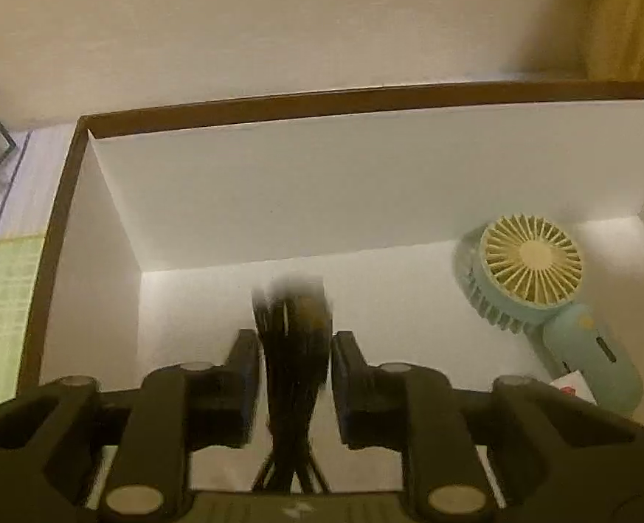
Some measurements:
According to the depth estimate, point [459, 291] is 30.8 centimetres from the camera.
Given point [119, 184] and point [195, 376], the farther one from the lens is point [119, 184].
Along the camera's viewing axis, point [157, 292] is 30.5 centimetres out.
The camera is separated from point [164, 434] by 7.9 centimetres.
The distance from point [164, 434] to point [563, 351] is 23.4 centimetres.
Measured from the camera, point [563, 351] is 26.0 centimetres away.
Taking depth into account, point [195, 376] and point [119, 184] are 17.8 centimetres apart.
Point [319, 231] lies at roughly 30.3 centimetres from the camera.
